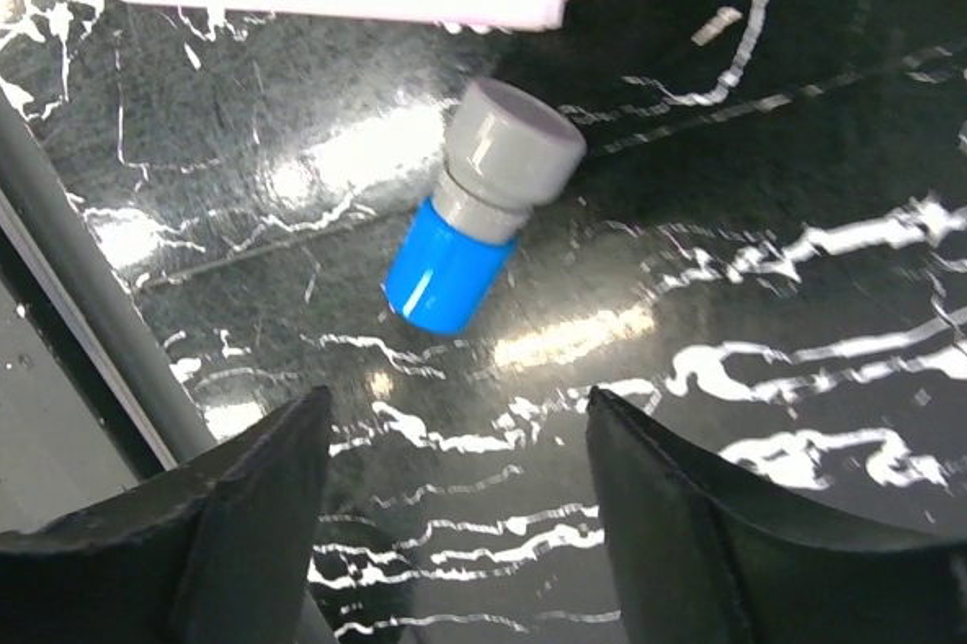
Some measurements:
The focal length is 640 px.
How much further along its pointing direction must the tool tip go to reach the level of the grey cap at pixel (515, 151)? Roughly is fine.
Roughly 4 centimetres.

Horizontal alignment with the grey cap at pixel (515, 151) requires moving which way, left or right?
I'm going with right.

